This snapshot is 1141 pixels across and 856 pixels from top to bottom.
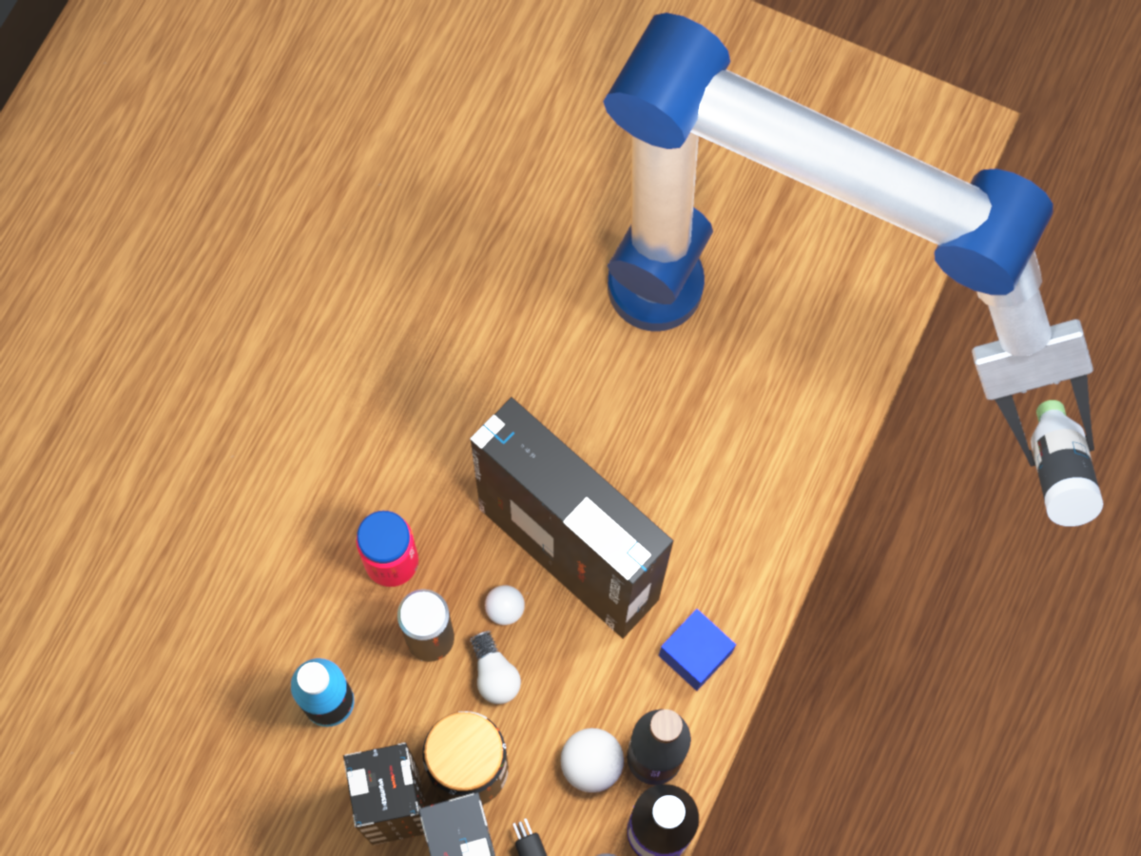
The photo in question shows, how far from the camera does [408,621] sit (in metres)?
2.055

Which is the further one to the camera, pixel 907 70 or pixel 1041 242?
pixel 1041 242

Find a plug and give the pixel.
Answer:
(529, 843)

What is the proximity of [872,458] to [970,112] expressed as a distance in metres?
0.744

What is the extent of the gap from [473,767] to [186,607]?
1.311 feet

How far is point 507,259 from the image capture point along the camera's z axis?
91.15 inches

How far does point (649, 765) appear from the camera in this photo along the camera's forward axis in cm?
200.9

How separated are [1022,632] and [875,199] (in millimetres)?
1221

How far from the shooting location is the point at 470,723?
2020mm

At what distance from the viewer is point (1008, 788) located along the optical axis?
2.849 m

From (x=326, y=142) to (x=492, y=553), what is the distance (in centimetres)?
53.4

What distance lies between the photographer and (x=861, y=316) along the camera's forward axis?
7.542ft

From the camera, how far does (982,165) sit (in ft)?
7.726

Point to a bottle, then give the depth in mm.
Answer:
(658, 747), 1971 mm

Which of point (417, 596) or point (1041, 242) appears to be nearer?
point (417, 596)

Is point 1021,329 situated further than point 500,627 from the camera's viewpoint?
No

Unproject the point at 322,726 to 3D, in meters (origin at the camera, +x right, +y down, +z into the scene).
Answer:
(-0.266, 0.321, 2.154)

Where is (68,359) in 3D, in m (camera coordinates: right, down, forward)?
(-0.570, -0.077, 2.275)

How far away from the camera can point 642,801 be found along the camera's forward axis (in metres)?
1.991
